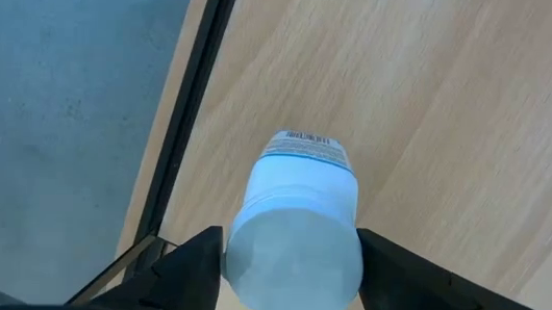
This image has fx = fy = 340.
> Distance, please: fingertips to the white bottle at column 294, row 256.
2.4 centimeters
